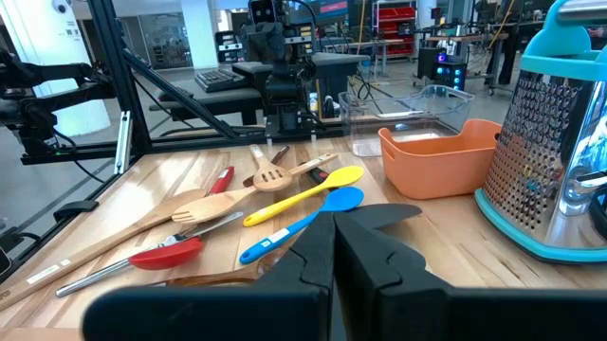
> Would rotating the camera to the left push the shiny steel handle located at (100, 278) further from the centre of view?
no
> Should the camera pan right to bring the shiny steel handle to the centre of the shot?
no
